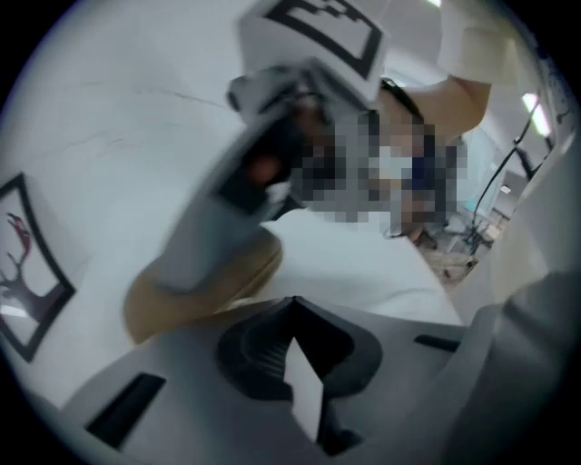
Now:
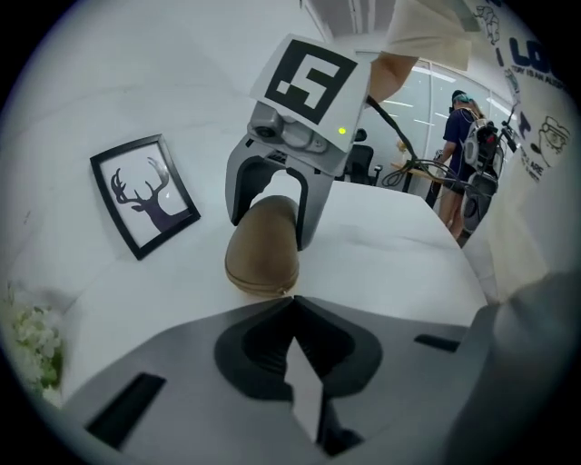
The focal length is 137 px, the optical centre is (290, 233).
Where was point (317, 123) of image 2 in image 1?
moved
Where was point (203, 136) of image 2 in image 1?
[83, 162]
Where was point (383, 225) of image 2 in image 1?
[339, 292]
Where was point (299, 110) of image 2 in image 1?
moved
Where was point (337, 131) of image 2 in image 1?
moved
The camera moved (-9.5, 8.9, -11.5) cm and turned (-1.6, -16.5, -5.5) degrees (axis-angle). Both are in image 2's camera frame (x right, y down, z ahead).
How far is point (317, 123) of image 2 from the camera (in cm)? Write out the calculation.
Same point in image 1: it moved, so can't triangulate
Estimated depth ≈ 8.1 cm
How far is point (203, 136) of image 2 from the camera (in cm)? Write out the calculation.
Same point in image 1: (83, 162)
Lens distortion: too large to triangulate
Estimated depth ≈ 27.8 cm
